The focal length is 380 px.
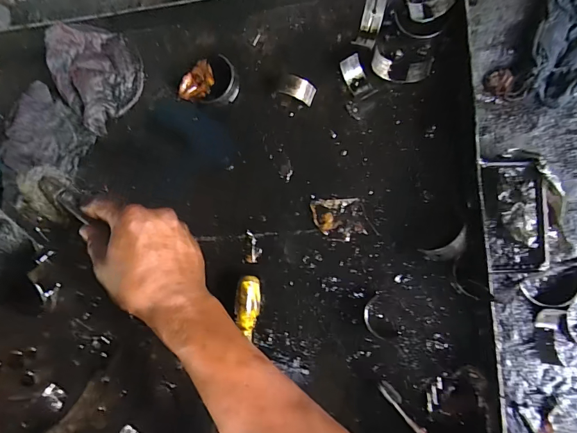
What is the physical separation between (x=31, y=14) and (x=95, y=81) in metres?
0.18

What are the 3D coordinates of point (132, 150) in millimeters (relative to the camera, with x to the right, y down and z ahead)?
(-231, -97, 556)

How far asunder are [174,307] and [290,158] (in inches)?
11.57

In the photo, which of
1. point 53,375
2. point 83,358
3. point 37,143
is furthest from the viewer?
point 37,143

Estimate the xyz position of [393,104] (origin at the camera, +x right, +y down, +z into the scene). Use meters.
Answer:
(0.136, -0.146, 0.488)

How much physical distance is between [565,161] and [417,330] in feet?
0.91

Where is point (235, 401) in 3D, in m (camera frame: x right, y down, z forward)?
(-0.034, 0.118, 0.240)

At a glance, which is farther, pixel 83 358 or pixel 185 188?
pixel 185 188

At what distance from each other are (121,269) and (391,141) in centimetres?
36.1

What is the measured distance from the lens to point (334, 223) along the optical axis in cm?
49.5

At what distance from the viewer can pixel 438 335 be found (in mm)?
462

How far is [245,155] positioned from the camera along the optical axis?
52.2 cm

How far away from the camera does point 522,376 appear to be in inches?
17.98

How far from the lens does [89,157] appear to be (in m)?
0.57

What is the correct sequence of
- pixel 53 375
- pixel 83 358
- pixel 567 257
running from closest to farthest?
pixel 53 375
pixel 83 358
pixel 567 257

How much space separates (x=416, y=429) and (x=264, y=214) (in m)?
0.33

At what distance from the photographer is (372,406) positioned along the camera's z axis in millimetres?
465

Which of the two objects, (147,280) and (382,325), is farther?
(382,325)

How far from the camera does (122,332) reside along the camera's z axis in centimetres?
35.2

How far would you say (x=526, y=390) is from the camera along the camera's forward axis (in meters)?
0.45

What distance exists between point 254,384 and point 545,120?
470mm

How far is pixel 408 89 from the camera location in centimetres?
48.5

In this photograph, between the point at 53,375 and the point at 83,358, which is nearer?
the point at 53,375
